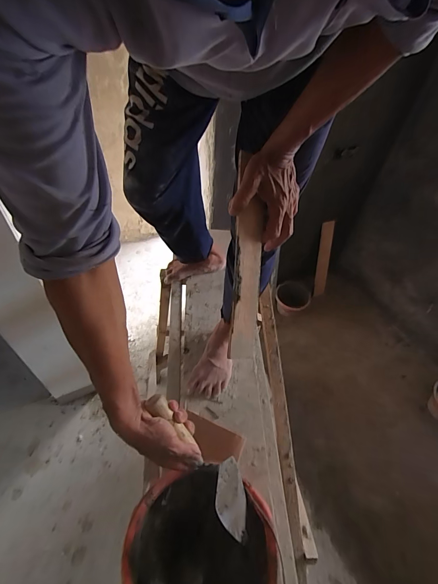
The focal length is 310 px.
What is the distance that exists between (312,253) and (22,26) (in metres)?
2.126

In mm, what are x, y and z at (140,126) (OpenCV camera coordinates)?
(-150, -317, 592)

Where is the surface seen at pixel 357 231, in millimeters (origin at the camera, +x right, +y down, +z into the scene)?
(1054, -461, 2361)

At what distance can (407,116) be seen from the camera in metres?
1.644

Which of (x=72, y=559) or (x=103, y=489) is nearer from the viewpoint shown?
(x=72, y=559)

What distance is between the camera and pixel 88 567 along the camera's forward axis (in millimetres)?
1248

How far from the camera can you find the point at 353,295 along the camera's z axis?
2.290 m

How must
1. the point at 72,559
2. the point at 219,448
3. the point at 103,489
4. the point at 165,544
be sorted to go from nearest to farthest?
the point at 165,544
the point at 219,448
the point at 72,559
the point at 103,489

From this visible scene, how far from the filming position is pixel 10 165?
0.779 ft

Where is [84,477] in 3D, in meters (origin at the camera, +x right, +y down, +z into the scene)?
(-0.637, 0.878, 1.469)

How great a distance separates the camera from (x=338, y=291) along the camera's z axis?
230.3cm

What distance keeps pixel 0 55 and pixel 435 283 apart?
7.336ft

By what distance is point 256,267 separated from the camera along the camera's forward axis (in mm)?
484

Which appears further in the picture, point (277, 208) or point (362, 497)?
point (362, 497)

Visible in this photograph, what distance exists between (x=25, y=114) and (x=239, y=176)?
1.015 ft

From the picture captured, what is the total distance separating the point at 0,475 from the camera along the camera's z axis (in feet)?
4.692

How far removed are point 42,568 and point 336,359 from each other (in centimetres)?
182.0

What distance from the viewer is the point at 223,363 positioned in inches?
33.21

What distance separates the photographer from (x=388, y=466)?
165.2 cm

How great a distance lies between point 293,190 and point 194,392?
0.570 metres

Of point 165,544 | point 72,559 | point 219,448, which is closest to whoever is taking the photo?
point 165,544

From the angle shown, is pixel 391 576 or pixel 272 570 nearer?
pixel 272 570

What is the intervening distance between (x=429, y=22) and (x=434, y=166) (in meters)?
1.717
